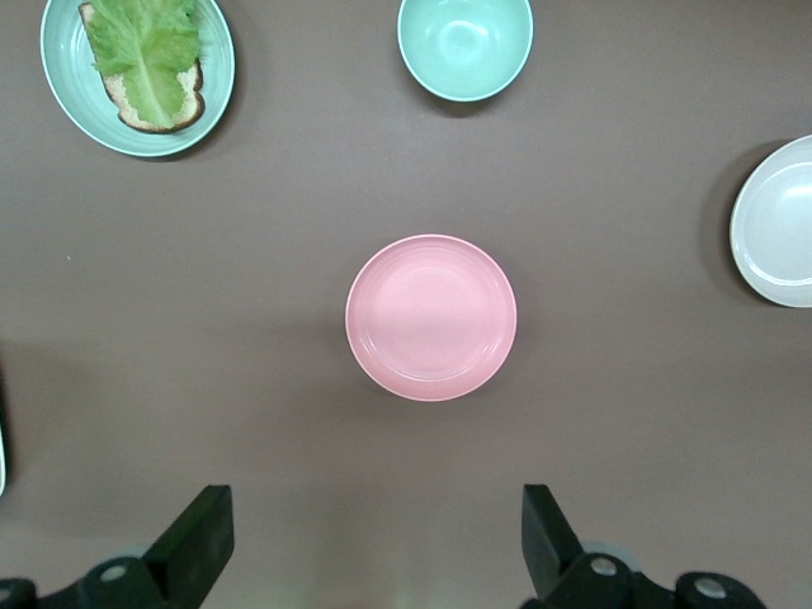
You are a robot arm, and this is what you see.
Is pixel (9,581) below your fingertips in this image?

Yes.

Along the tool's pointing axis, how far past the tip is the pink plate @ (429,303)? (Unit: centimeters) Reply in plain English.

42.4 centimeters more.

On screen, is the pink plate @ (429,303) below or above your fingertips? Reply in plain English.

In the shot, the pink plate @ (429,303) is above the fingertips.

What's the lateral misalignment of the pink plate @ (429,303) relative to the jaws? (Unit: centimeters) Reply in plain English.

Close to 3.3 centimeters to the right.

